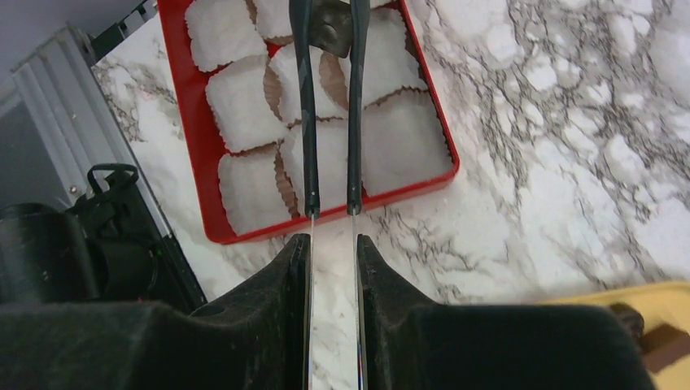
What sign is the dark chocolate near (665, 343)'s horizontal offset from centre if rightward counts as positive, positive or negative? Positive
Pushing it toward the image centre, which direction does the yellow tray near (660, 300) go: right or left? Left
